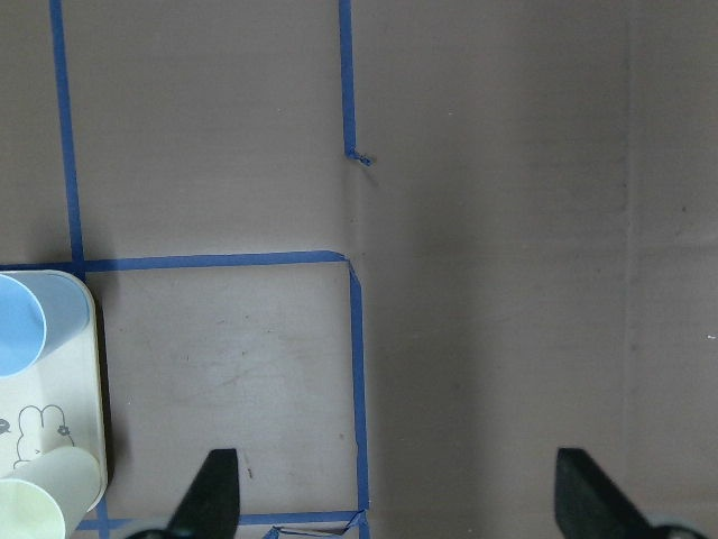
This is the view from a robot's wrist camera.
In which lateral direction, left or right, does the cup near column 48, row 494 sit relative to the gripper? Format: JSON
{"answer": "left"}
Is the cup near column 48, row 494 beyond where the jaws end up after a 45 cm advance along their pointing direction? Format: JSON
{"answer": false}
